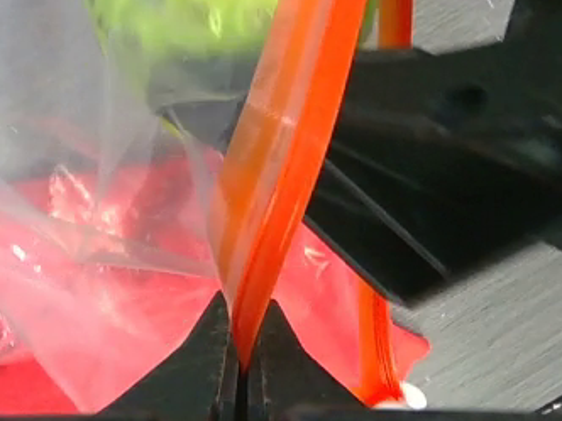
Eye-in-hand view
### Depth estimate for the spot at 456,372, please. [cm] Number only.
41.5

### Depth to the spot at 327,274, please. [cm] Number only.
32.9

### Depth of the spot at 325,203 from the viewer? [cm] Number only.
15.6

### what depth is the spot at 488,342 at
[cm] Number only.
41.4

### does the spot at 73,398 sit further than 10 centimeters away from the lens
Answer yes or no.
Yes.

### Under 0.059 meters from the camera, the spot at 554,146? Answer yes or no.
No.

